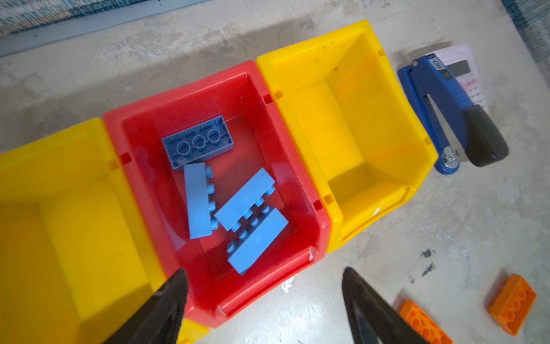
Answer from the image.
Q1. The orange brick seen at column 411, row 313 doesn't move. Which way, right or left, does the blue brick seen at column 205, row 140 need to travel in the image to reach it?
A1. right

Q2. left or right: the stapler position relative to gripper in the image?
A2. right

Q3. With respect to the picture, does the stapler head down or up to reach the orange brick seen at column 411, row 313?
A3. down

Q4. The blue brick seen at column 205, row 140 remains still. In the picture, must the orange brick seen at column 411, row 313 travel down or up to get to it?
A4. up

